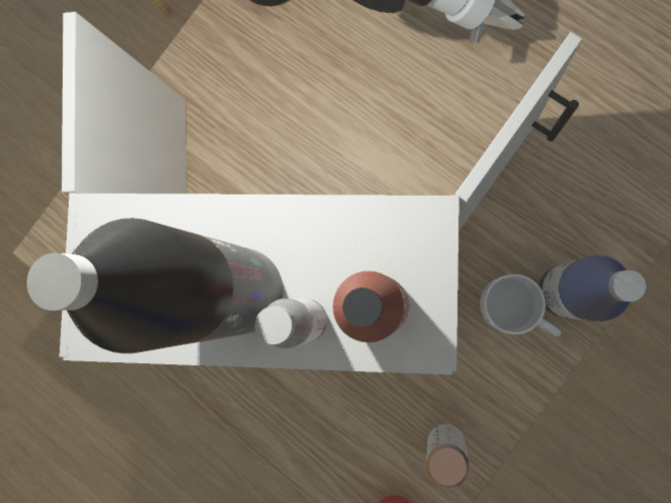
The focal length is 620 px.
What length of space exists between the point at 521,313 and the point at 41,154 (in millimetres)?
1538

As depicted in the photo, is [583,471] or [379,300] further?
[583,471]

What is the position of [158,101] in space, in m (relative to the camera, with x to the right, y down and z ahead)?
(-0.249, -0.212, 0.889)

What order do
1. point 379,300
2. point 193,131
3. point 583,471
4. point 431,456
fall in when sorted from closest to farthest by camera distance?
point 379,300 → point 431,456 → point 193,131 → point 583,471

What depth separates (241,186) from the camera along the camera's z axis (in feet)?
3.17

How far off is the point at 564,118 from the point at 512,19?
0.18m

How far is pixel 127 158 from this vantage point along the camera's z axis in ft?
2.60

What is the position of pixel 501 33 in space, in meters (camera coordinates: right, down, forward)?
(0.250, -0.328, 0.918)

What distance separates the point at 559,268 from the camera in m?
0.77

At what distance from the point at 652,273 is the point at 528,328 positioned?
939mm

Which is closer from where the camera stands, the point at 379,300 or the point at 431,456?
the point at 379,300

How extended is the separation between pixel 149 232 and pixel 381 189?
57.0 centimetres

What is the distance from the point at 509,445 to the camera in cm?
87.0

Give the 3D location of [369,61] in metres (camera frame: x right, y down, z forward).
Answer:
(0.053, -0.291, 0.947)

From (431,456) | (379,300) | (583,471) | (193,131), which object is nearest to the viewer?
(379,300)

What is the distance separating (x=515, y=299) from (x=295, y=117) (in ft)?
1.42

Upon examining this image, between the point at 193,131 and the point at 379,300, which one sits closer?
the point at 379,300

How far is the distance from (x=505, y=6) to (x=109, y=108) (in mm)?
518

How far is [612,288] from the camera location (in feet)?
1.92

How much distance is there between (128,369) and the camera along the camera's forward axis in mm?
1763

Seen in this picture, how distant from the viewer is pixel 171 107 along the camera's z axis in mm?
932

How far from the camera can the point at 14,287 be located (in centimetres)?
183.8

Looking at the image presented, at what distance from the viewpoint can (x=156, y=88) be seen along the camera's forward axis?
0.89 m
